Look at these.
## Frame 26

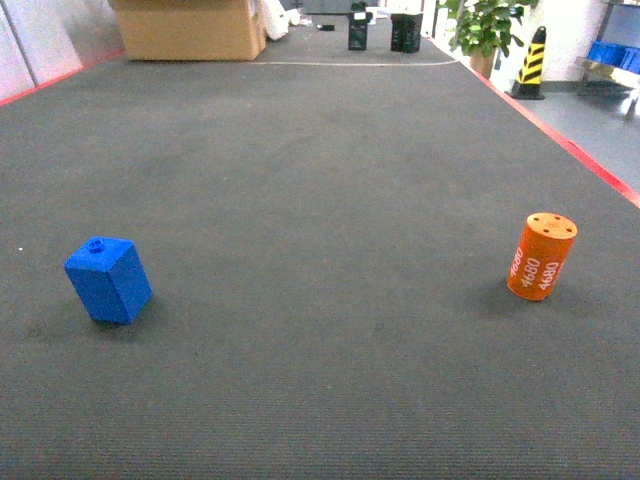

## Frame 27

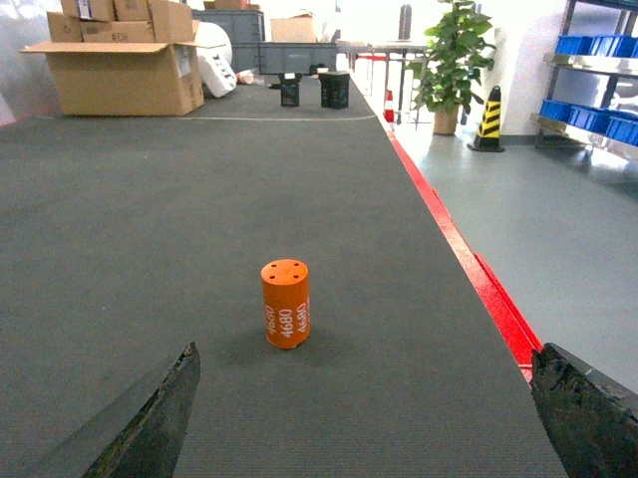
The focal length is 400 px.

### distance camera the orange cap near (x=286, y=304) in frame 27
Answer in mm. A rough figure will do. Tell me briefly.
378 mm from the camera.

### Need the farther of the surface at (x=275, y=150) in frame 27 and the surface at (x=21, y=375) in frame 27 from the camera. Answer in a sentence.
My answer is the surface at (x=275, y=150) in frame 27.

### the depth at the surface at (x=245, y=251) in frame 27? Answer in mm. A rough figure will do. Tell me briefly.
587 mm or so.

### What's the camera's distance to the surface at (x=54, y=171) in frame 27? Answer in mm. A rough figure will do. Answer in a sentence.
Its depth is about 923 mm.

